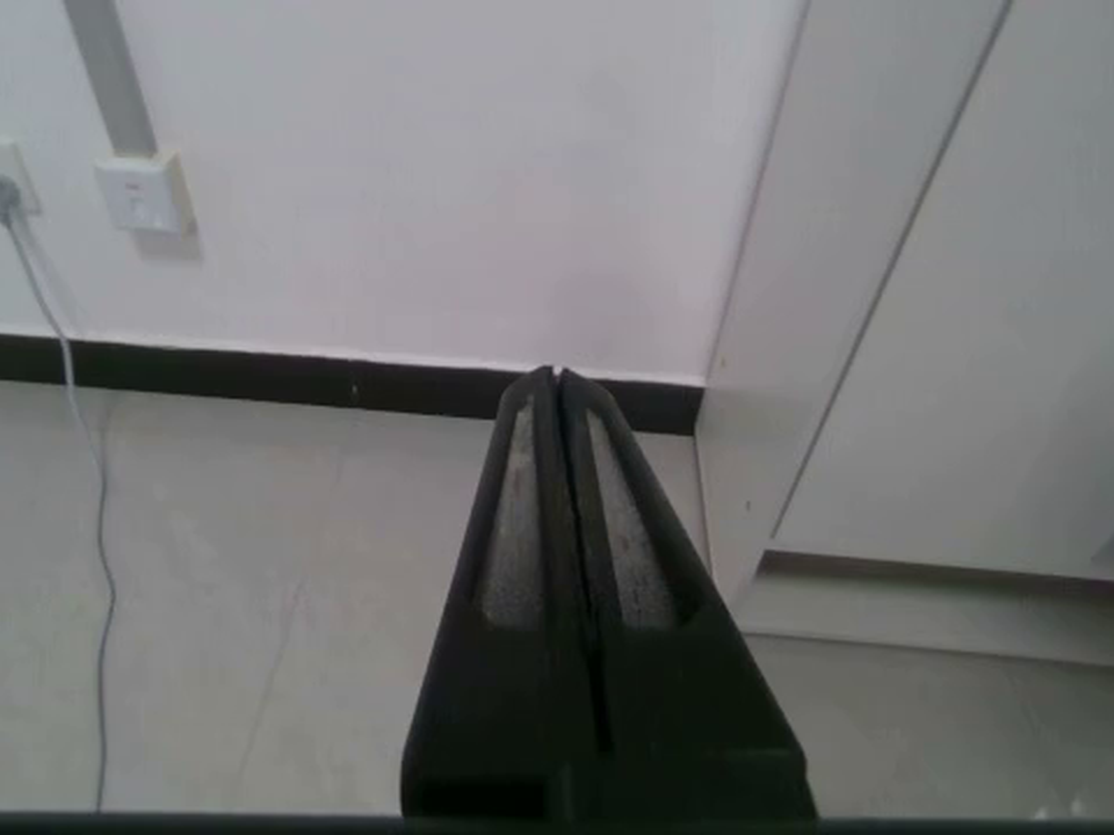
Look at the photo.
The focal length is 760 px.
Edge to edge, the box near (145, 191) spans 7.1 centimeters.
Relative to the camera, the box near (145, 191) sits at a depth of 63.1 centimeters.
